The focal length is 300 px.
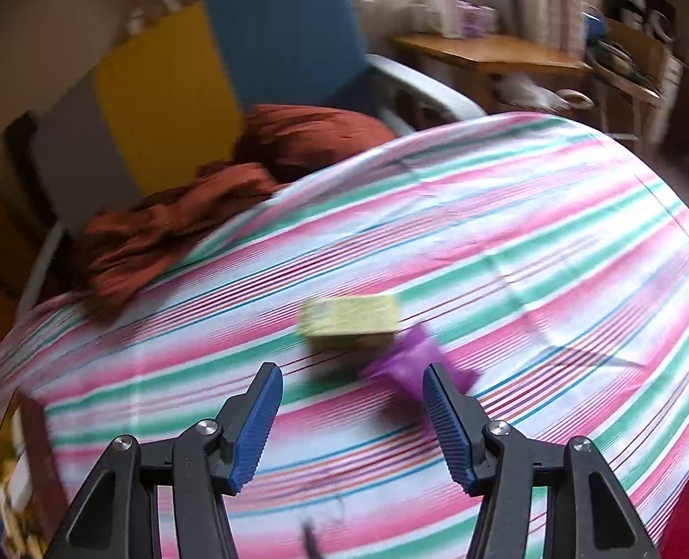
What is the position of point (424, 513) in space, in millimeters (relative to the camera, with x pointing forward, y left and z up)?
(141, -49, -145)

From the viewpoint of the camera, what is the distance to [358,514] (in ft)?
0.489

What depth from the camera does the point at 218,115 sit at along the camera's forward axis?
2.195ft

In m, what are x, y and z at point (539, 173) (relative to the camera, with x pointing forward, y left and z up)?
(0.292, -0.233, 0.129)

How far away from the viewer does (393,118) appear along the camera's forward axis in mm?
837

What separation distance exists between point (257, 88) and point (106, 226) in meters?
0.571

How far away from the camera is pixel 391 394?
0.642 feet

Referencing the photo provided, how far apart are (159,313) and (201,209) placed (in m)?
0.121

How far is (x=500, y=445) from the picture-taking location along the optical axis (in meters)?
0.064

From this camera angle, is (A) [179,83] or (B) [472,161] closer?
(B) [472,161]

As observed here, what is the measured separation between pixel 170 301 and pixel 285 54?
0.687 m

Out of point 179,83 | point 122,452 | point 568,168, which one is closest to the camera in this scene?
point 122,452

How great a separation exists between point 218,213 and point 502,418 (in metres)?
0.329

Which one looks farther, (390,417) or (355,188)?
(355,188)

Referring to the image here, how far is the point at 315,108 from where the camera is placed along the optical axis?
19.82 inches

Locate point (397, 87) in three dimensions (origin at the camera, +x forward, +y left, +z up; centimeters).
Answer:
(59.6, -12.1, 45.2)

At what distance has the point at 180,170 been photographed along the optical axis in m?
0.734

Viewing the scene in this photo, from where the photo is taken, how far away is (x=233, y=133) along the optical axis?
0.713m

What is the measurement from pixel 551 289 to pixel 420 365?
0.141m

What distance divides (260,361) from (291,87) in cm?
72.7

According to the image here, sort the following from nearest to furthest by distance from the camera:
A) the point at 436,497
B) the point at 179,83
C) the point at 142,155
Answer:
the point at 436,497, the point at 179,83, the point at 142,155

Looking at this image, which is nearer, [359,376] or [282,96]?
[359,376]

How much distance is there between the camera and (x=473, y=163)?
0.319 metres
